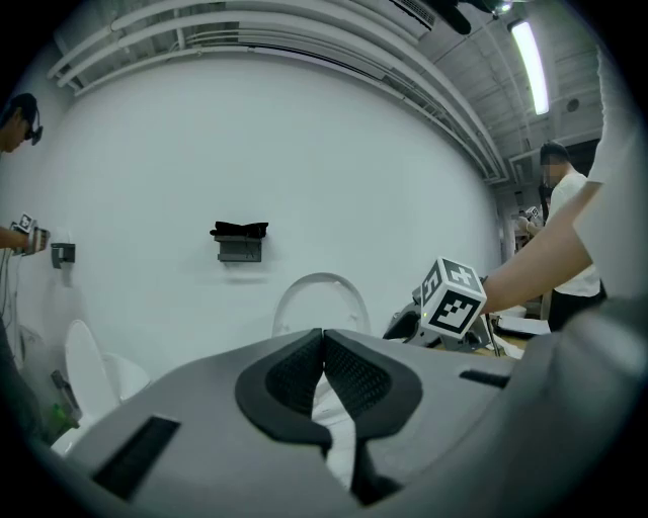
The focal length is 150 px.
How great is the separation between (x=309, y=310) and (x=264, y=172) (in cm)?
63.2

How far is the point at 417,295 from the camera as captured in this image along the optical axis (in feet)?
0.733

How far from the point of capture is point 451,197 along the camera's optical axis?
4.068 ft

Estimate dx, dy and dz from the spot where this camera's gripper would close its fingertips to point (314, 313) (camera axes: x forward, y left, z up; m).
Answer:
(0.401, 0.035, -0.147)

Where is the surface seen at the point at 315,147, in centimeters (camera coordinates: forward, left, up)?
(73.2, 3.6, 59.5)

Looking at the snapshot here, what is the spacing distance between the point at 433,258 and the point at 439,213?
42.4cm

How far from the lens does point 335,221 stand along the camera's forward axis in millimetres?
749

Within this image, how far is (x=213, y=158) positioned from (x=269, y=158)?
0.896ft

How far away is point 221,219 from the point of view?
56.9 cm

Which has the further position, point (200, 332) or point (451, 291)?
point (200, 332)

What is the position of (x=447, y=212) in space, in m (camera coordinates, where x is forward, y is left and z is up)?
(1.173, -1.173, 0.403)

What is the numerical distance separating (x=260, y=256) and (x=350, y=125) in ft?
3.296

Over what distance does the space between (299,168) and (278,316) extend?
672 mm

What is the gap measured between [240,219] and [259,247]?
0.494ft

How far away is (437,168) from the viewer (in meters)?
1.199

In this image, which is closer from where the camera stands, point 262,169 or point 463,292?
point 463,292

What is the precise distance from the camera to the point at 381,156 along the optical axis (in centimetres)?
89.8

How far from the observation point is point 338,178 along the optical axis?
2.522 ft

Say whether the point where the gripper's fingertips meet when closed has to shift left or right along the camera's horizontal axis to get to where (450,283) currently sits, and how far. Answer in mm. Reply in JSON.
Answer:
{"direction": "right", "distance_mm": 132}

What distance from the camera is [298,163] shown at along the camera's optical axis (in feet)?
2.279

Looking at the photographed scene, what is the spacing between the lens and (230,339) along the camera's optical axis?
21.85 inches

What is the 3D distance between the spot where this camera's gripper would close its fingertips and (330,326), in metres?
0.459

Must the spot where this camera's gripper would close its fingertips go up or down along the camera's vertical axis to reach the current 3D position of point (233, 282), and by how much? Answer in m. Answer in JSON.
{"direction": "down", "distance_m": 0.059}

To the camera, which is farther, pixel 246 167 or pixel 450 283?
pixel 246 167

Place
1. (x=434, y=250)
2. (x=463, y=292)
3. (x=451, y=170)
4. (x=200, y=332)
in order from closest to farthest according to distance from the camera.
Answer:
1. (x=463, y=292)
2. (x=200, y=332)
3. (x=434, y=250)
4. (x=451, y=170)

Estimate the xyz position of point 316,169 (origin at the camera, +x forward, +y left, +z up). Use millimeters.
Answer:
(727, 29, 447)

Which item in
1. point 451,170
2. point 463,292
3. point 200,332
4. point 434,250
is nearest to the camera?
point 463,292
